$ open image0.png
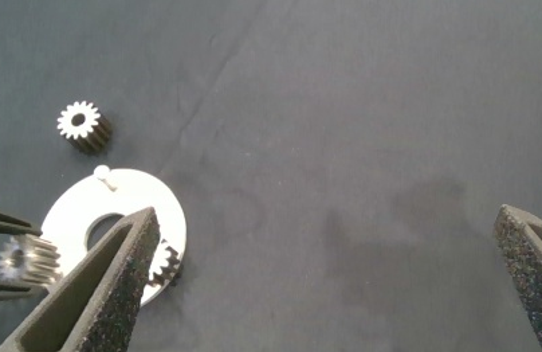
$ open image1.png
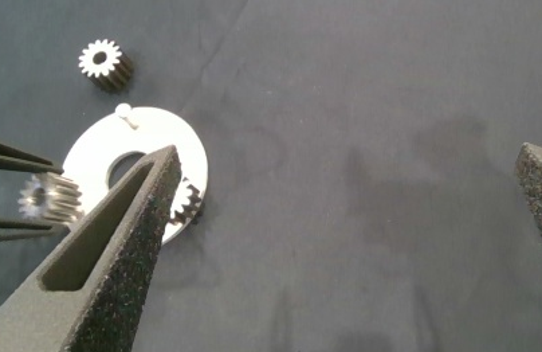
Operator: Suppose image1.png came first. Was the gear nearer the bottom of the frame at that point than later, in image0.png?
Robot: no
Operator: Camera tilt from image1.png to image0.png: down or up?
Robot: up
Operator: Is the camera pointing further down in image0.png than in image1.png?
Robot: no
